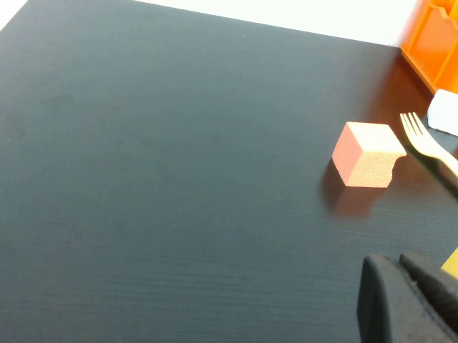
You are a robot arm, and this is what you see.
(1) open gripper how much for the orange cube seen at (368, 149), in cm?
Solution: 5.4 cm
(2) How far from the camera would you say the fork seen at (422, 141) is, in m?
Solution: 0.418 m
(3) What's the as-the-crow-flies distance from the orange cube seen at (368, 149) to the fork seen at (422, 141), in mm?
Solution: 121 mm
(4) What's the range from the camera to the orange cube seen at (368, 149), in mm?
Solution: 329 mm
